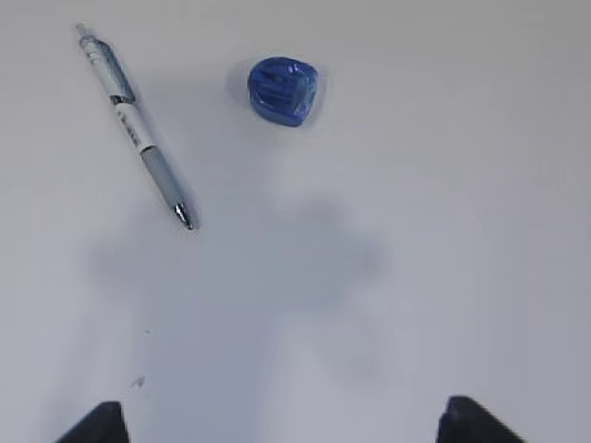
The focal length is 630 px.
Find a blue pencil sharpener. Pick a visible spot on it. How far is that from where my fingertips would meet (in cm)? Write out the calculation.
Where the fingertips would meet: at (278, 417), depth ≈ 12.1 cm
Blue pencil sharpener: at (280, 83), depth ≈ 38.3 cm
Forward = object depth − fingertip depth = 38.3 − 12.1 = 26.2 cm
Right of the fingertips ≈ -0.1 cm
Down from the fingertips ≈ -14.7 cm
Total distance = √(forward² + right² + down²) = √(26.2² + (-0.1)² + (-14.7)²) = 30.0 cm
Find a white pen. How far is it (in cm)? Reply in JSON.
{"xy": [99, 54], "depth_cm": 39.3}
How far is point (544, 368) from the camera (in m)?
0.37
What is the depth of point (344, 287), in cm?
37.7
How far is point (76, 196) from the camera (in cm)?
38.8
